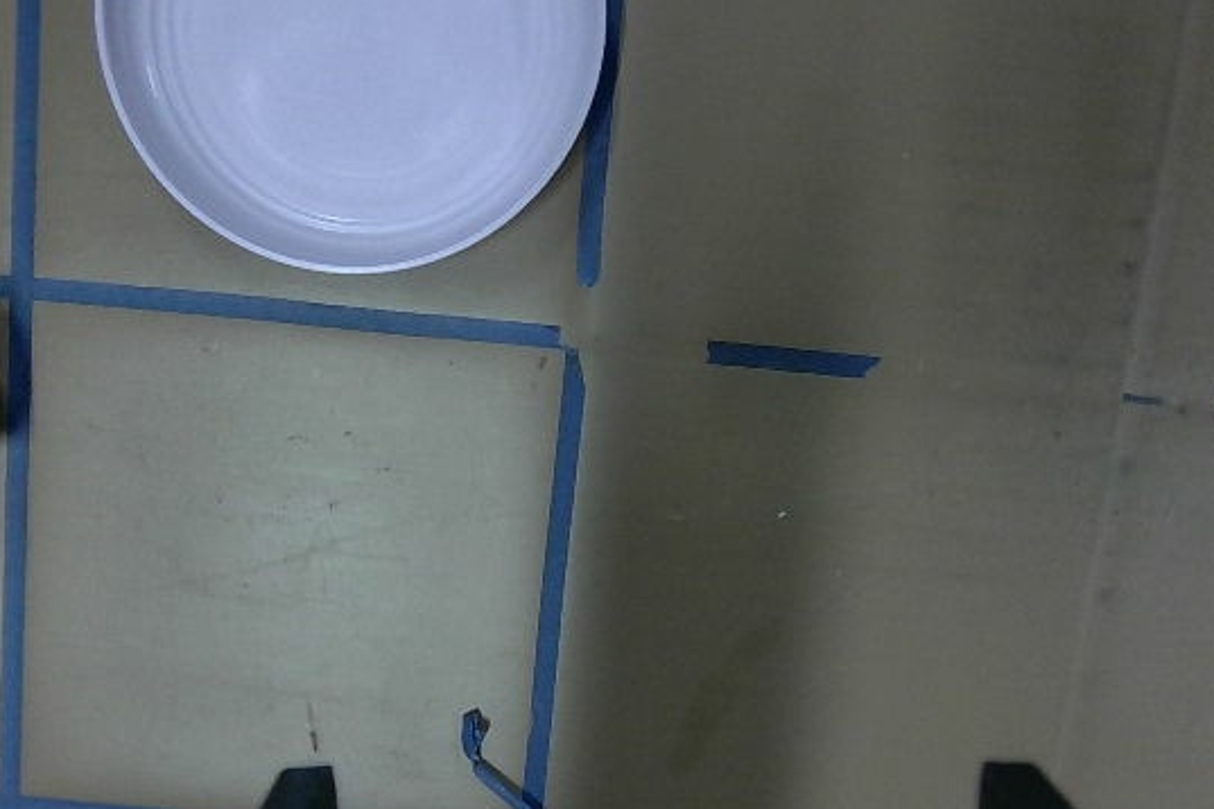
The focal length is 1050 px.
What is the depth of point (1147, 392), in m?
0.457
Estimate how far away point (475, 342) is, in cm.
45.4
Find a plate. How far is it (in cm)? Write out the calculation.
Pixel: (353, 39)
Edge pixels: (102, 63), (600, 63)
Apparent size = 600 − 102 = 498 px
Actual size ≈ 19.7 cm
Distance = focal length × actual size / apparent size = 1050 × 19.7 / 498 = 41.5 cm
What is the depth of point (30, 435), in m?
0.460
